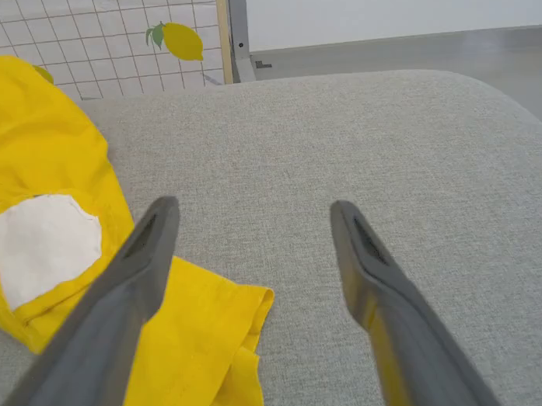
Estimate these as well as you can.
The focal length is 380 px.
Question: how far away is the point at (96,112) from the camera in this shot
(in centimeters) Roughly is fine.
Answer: 35 centimeters

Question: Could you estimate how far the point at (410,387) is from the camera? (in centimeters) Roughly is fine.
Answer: 7 centimeters

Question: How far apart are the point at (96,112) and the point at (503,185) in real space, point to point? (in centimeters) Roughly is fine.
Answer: 35 centimeters

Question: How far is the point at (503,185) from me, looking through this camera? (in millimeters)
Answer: 290 millimeters

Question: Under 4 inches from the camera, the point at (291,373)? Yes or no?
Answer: No

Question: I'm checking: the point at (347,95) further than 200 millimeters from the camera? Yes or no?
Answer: Yes

